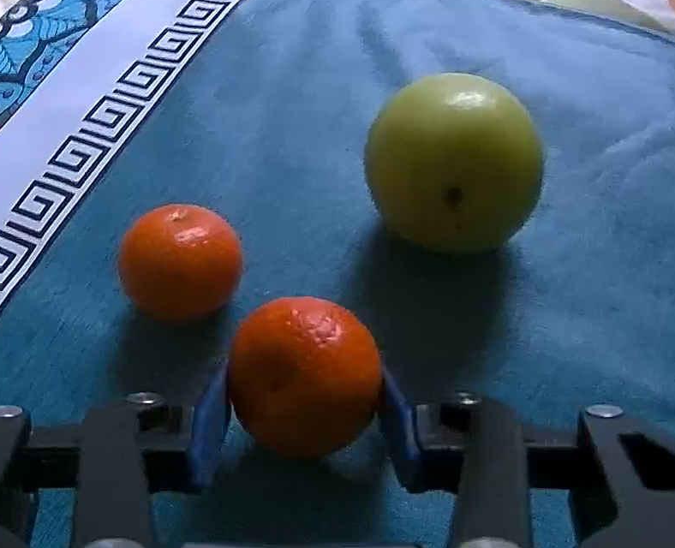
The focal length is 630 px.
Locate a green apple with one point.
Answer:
(453, 163)

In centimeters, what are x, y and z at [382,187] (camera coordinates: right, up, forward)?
(1.3, 2.5, 18.2)

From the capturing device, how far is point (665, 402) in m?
0.170

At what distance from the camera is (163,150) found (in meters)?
0.233

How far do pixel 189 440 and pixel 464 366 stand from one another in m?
0.104

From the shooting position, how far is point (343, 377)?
12.7 cm

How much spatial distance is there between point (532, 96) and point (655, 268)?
0.087 m

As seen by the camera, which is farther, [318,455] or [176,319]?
[176,319]

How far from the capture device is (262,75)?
25.2 cm

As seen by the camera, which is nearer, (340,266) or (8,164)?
(340,266)

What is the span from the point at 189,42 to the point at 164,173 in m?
0.078

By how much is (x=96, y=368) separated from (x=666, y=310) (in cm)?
18.0

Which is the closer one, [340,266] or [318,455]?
[318,455]

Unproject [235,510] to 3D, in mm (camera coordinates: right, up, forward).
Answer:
(-26, -64, 162)

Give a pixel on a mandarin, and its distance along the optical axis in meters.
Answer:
(303, 369), 0.125 meters

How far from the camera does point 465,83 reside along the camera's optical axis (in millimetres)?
178

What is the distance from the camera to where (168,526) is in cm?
15.9

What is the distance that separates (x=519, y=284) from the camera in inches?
7.68

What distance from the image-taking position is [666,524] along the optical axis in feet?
0.201
